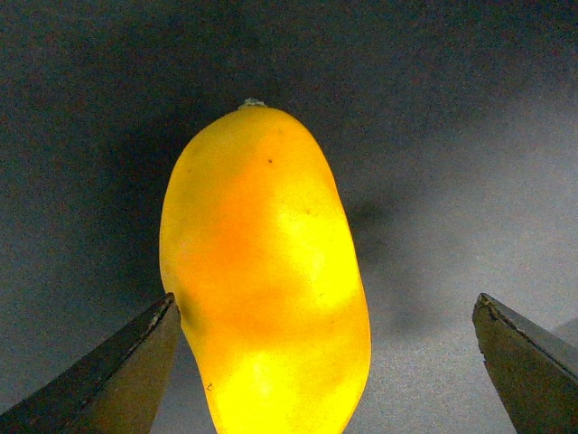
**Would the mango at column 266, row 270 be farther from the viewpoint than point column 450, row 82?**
no

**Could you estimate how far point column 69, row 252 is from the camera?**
14.4 centimetres

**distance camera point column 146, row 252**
14.6 centimetres

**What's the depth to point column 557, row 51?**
13.8 centimetres

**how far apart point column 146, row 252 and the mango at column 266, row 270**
7.6 centimetres

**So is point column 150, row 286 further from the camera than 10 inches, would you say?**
no

